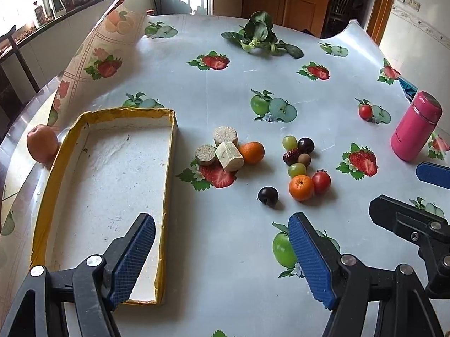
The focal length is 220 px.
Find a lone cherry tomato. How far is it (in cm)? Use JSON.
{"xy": [365, 111], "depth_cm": 37.9}
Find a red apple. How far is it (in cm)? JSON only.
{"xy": [42, 143], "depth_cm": 30.6}
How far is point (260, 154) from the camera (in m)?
0.319
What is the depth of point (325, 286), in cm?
6.6
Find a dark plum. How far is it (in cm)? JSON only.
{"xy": [268, 196], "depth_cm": 28.1}
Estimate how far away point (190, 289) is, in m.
0.221
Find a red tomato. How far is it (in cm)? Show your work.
Location: (321, 182)
Opposite edges: (318, 169), (324, 193)
Size in pixels = √((324 − 318)² + (193 − 169)²) = 25 px
Actual size ≈ 3.4 cm
Depth = focal length × actual size / size in pixels = 220 × 3.4 / 25 = 29.9 cm
